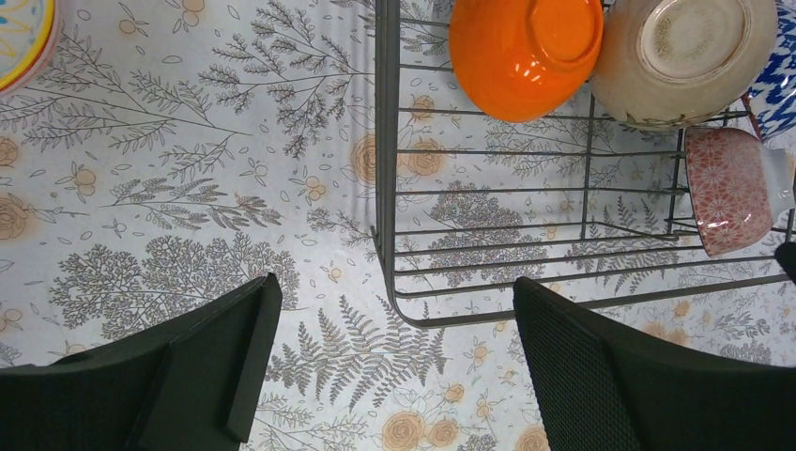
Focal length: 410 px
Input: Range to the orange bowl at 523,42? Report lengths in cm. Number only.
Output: 25.6
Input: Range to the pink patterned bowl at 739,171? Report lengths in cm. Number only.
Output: 30.0
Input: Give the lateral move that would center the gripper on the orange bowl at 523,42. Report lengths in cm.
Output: 8.1 right
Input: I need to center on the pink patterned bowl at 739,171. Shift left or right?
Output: right
